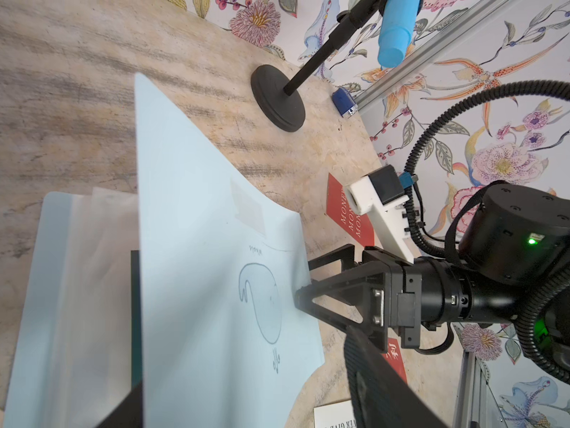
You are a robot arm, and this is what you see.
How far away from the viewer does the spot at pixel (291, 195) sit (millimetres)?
340 millimetres
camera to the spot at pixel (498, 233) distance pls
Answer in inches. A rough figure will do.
7 inches
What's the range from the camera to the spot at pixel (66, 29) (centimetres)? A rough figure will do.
19 centimetres
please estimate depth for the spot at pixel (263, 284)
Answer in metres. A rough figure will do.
0.17 metres
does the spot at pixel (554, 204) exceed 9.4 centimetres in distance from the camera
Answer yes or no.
yes
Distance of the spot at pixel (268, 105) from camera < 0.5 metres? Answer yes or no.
yes
